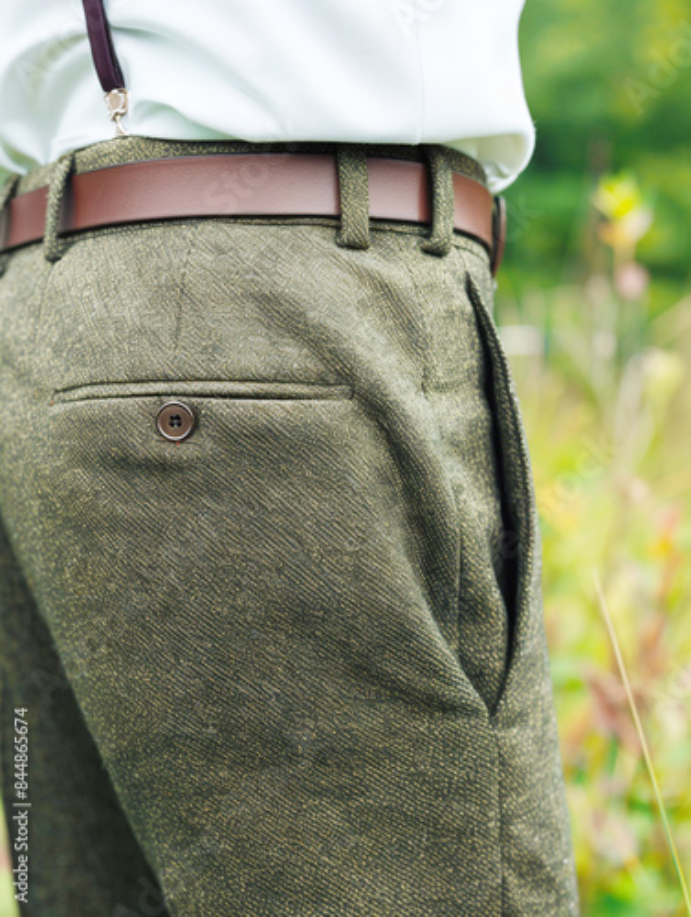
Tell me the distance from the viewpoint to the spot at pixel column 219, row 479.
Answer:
594 mm
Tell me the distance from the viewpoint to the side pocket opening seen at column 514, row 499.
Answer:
642 mm
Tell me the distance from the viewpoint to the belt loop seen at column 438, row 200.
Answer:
626 mm
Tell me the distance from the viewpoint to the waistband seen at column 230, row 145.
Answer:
620 mm
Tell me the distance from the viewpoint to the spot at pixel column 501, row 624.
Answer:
618 mm
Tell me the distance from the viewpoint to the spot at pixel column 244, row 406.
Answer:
589 mm
